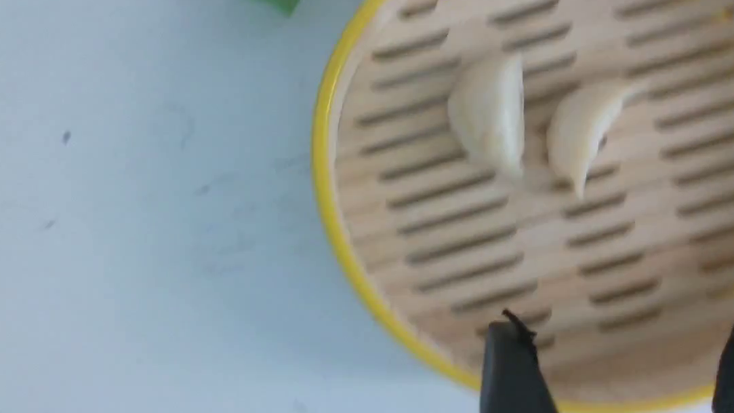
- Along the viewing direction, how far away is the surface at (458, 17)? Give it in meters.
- Approximately 0.250 m.
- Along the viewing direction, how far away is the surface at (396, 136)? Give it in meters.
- Approximately 0.250 m.
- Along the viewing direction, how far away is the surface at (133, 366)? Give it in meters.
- Approximately 0.303 m.
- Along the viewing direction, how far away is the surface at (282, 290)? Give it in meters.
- Approximately 0.296 m.
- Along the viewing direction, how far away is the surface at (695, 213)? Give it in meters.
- Approximately 0.254 m.
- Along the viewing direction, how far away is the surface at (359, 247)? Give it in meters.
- Approximately 0.255 m.
